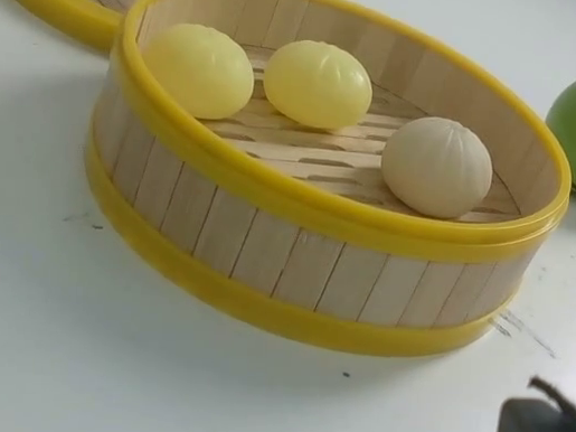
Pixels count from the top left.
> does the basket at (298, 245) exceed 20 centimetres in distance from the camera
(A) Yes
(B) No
(A) Yes
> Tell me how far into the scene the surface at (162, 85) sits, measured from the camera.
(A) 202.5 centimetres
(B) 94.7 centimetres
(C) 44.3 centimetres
(C) 44.3 centimetres
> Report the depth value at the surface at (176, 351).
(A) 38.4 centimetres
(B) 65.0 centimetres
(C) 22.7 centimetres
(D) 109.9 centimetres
(A) 38.4 centimetres
